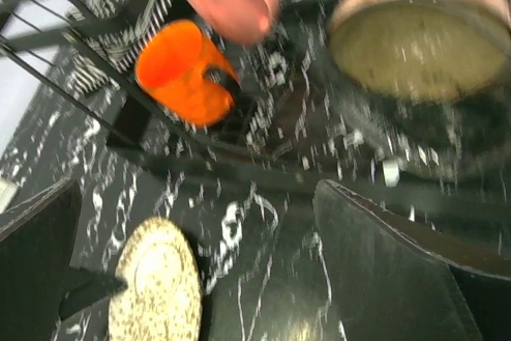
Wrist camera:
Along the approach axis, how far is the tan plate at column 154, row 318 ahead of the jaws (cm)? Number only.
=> 4.1
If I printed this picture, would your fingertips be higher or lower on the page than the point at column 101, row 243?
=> higher
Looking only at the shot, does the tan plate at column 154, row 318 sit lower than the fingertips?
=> yes
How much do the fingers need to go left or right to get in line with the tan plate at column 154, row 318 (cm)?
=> left 4.5
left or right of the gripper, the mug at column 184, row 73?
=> left
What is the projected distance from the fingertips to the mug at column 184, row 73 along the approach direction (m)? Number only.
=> 0.218
